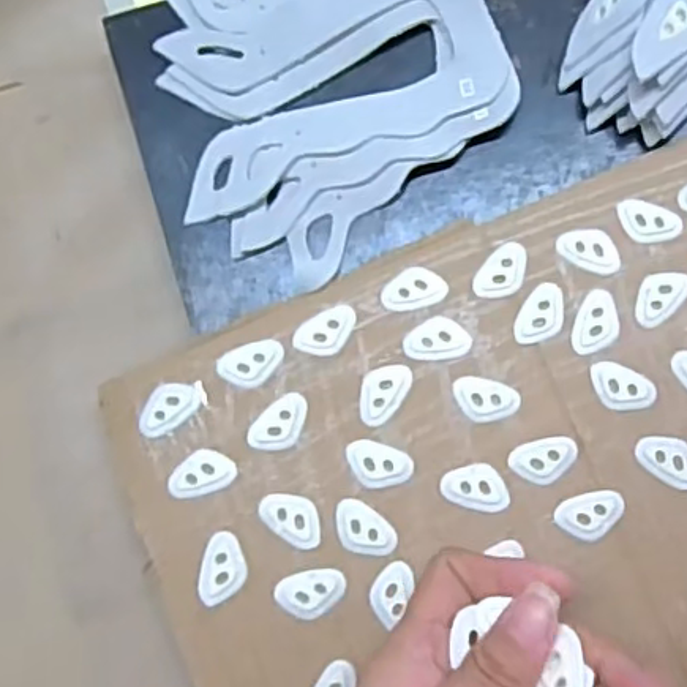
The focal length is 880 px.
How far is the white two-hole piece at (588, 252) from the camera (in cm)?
34.7
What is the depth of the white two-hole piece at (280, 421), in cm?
33.8
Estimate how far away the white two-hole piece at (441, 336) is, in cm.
34.3
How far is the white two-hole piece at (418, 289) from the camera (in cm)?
34.7
